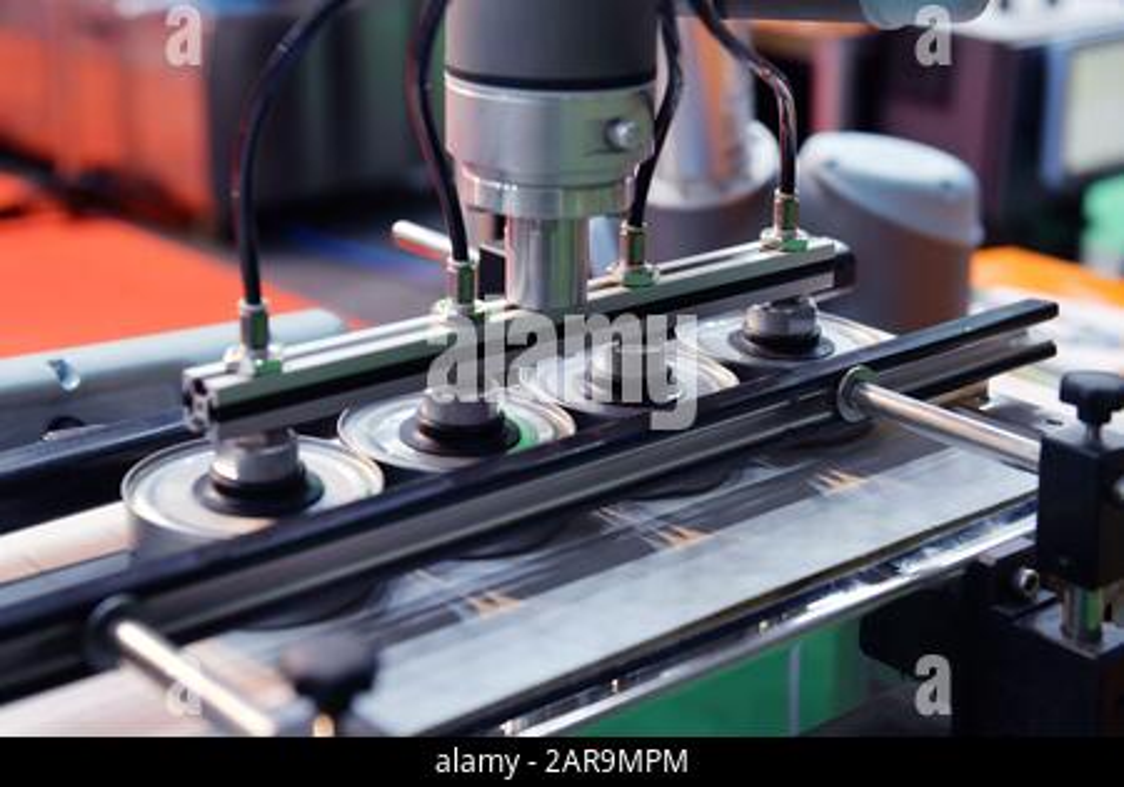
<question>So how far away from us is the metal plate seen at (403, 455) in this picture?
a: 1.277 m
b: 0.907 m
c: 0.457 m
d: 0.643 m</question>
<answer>b</answer>
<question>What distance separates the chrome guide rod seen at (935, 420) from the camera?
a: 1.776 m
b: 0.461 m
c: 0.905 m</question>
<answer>c</answer>
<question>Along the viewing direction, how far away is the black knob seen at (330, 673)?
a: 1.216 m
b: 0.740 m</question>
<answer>b</answer>
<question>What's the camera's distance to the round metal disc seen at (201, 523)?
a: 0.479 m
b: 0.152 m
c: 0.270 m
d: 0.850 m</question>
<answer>d</answer>
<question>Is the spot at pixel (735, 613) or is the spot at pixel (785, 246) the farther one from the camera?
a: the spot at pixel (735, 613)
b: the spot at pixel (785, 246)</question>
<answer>b</answer>
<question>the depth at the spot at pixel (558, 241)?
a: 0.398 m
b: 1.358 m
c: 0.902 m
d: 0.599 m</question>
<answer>c</answer>
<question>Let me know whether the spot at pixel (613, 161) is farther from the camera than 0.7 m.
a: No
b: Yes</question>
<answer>b</answer>
